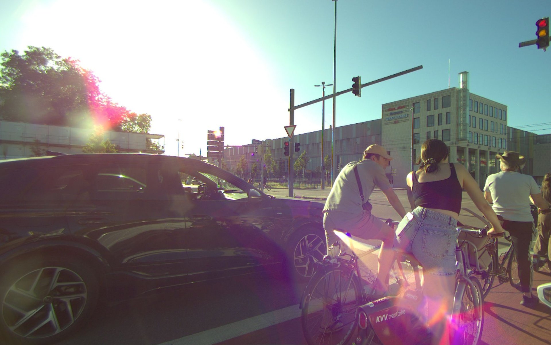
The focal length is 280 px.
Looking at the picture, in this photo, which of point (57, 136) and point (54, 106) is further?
point (54, 106)

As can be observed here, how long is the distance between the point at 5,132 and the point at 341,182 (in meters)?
50.1

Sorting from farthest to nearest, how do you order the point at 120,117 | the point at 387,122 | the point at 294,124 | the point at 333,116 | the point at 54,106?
the point at 387,122 → the point at 120,117 → the point at 54,106 → the point at 333,116 → the point at 294,124

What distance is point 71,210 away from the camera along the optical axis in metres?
2.50

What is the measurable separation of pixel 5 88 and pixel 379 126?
7758cm

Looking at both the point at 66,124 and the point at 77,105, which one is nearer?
the point at 66,124

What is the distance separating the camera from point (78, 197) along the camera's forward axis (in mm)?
2607

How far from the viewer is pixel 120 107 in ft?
212

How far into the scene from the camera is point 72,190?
8.77 ft

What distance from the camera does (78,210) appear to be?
257 cm

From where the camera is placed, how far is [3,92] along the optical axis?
155 feet

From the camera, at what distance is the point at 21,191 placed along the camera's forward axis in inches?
99.0

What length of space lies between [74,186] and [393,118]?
76.4 meters

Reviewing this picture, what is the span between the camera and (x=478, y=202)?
1935 millimetres

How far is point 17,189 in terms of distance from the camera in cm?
247

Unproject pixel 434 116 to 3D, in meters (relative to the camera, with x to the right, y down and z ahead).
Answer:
(35.00, -12.54, 63.19)

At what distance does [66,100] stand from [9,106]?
9951 millimetres

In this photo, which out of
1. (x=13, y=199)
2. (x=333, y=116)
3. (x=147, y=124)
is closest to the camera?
(x=13, y=199)

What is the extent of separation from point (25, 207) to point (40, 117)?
185 feet

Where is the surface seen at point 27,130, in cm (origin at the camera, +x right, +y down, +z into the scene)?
(-3367, -570, 3811)

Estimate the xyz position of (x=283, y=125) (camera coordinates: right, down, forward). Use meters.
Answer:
(0.35, -2.74, 16.48)

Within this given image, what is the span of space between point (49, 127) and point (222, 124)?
85.3ft

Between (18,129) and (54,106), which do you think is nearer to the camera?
(18,129)
